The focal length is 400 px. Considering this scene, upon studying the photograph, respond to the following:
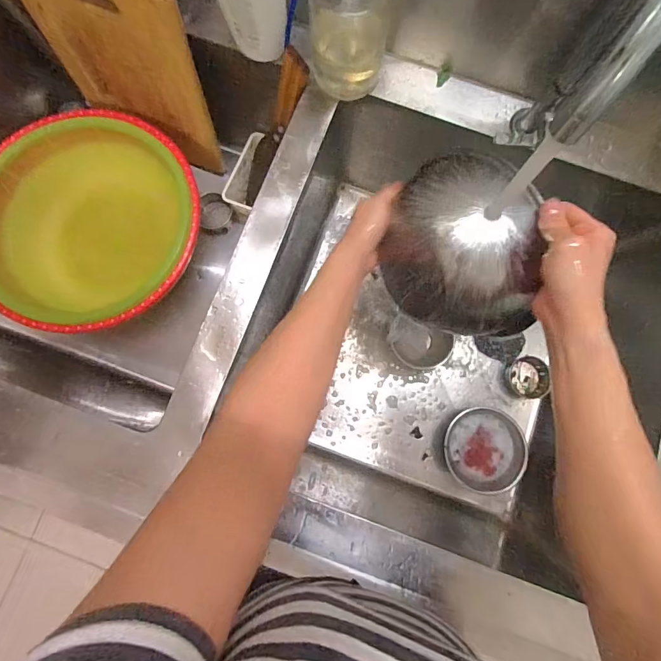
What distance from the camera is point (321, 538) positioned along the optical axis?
44.6cm

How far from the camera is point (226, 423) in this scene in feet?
0.979

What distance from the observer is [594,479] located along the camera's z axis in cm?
30.5

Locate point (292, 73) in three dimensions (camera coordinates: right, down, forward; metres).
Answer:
(-0.049, -0.340, 0.502)

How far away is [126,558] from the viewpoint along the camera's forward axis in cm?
22.4

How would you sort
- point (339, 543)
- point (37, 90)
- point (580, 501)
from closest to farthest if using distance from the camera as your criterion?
point (580, 501) < point (339, 543) < point (37, 90)

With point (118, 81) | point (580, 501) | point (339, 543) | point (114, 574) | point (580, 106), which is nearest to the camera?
point (114, 574)

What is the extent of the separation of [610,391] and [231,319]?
0.379 meters

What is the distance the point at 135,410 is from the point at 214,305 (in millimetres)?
364

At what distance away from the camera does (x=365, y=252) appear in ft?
1.357

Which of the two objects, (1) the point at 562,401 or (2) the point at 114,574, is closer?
(2) the point at 114,574

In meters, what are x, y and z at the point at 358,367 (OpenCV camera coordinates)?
(0.054, 0.065, 0.744)

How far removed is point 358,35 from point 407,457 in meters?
0.653

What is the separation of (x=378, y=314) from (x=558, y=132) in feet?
1.678

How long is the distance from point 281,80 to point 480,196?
1.095 ft

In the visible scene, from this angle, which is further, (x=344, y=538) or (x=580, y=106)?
(x=344, y=538)

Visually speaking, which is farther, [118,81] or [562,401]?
[118,81]

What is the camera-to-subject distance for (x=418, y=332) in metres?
0.750

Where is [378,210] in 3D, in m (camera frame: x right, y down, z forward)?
(0.052, -0.129, 0.418)

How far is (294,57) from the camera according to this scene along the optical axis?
48.7 centimetres

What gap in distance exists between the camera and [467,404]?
737mm

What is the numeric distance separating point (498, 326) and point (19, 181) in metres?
0.783

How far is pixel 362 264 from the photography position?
0.415 meters
